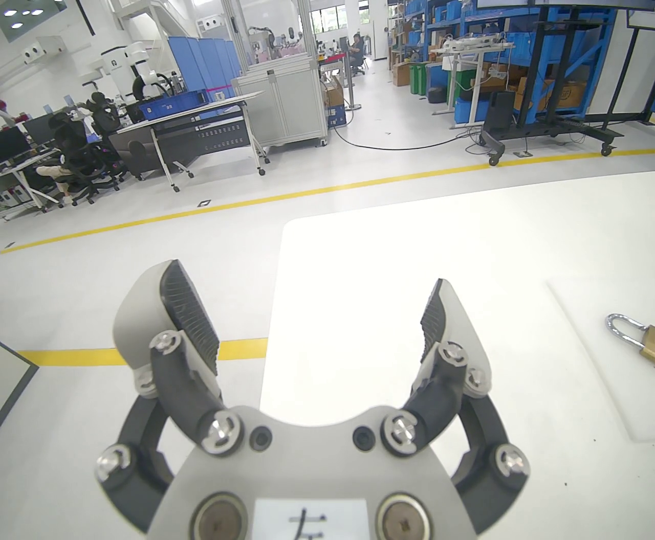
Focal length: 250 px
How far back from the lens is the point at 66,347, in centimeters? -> 147
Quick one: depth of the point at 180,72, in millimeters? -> 5873
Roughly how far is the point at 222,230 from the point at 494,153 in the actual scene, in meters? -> 2.52
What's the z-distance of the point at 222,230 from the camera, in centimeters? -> 211
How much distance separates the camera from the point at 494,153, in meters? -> 2.13
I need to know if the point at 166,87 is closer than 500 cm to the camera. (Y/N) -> Y.
